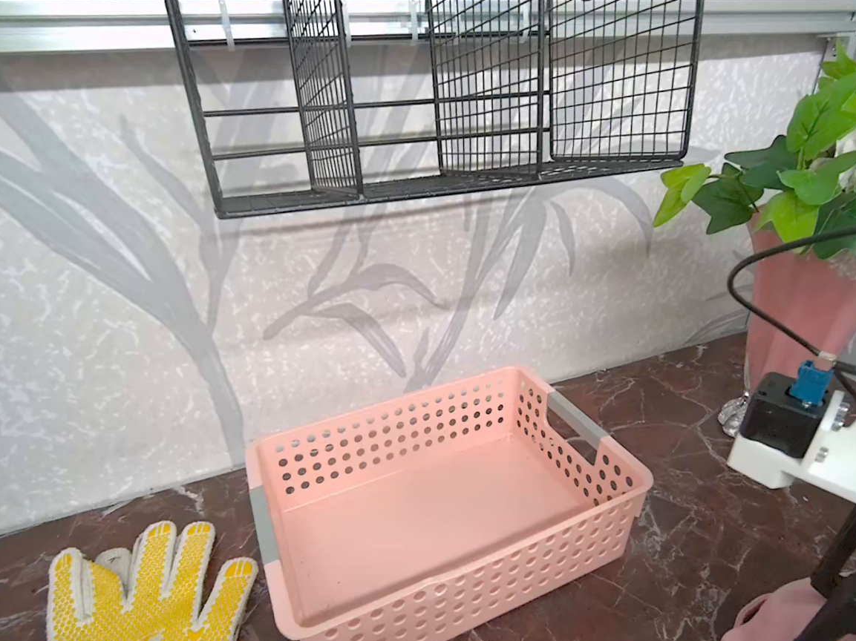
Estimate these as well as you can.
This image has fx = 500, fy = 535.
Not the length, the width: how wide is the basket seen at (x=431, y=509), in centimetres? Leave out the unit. 29.7
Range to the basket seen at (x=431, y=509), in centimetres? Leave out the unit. 48.7
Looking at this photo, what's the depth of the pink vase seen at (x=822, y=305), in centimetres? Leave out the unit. 45.2
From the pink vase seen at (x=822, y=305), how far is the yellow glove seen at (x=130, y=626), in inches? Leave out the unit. 25.1
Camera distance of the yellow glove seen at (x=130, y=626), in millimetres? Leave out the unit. 386
